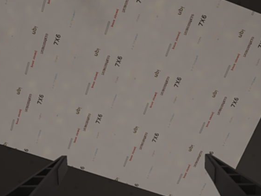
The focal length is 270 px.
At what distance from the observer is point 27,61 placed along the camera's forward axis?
10.27 inches

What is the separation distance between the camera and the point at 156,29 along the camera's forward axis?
256mm

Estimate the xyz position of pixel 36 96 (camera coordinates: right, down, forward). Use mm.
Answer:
(-95, -2, 269)

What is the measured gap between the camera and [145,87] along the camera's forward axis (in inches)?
10.56

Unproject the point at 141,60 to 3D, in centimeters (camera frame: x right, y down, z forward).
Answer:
(1.1, -3.7, 26.2)

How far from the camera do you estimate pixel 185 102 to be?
272mm

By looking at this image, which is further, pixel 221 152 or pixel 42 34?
pixel 221 152

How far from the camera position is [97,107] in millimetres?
272

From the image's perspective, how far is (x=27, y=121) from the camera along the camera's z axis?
10.82 inches

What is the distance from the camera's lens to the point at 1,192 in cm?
29.3

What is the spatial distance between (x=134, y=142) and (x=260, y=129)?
5.25 inches

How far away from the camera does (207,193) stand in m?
0.296

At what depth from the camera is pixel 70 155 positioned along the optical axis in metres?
0.284

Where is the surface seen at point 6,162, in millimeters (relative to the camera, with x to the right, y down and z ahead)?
(-134, 70, 285)

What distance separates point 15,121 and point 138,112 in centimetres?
12.8

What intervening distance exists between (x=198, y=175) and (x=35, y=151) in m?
0.178

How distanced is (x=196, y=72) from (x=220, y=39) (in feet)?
0.126

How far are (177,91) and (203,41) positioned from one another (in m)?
0.054

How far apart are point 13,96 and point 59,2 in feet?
0.343
